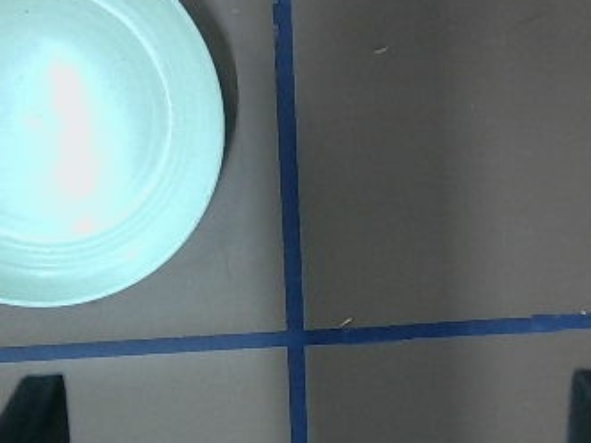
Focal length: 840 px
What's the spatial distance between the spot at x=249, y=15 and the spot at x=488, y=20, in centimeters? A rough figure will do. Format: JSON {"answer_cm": 12}
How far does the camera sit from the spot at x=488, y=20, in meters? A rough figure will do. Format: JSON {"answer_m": 0.44}
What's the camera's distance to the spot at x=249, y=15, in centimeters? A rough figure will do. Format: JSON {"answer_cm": 43}
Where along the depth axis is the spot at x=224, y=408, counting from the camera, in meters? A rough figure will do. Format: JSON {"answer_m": 0.50}
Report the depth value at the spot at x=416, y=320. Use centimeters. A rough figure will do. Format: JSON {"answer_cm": 49}
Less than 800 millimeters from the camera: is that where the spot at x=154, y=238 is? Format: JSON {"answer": true}
